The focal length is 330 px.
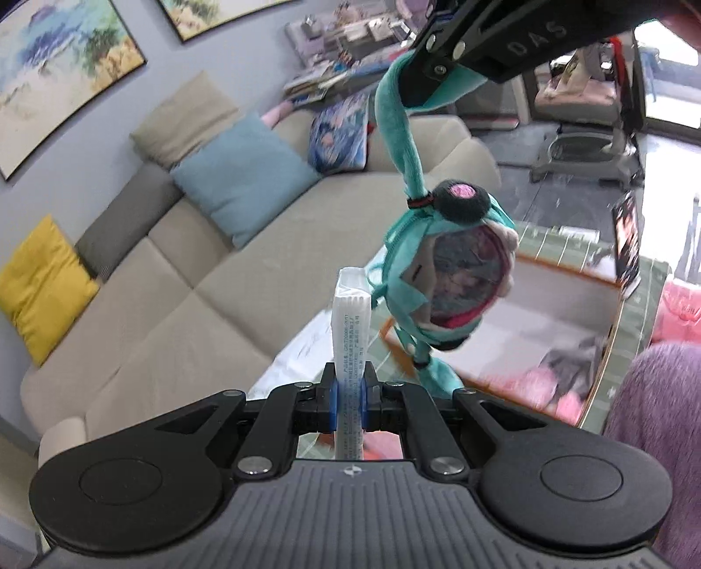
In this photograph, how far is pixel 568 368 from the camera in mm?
360

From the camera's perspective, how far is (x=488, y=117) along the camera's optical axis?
6.439 feet

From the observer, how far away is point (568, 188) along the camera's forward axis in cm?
123.5

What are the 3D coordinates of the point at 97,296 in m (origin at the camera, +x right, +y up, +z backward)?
(-0.950, -0.019, -0.953)

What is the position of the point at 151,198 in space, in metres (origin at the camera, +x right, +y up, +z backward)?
(-0.778, 0.363, -1.060)

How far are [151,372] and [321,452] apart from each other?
0.668m

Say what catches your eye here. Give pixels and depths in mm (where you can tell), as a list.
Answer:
- purple fuzzy sleeve [657,420]
- white tissue pack [349,324]: 116 mm
- orange box [606,331]
- grey cloth [570,363]: 360 mm
- teal plush doll [443,280]

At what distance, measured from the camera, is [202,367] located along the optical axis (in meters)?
0.754

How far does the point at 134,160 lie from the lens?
42.12 inches

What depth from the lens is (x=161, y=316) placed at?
1080 millimetres

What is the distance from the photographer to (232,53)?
1.180 meters

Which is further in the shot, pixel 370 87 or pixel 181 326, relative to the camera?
pixel 370 87

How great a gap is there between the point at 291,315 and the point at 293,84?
1.222m

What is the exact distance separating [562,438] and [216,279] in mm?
1102

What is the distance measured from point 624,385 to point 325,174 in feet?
4.014

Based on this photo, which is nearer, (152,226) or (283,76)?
(152,226)

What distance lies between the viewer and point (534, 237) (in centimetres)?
59.6

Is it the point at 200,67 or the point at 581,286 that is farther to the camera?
the point at 200,67
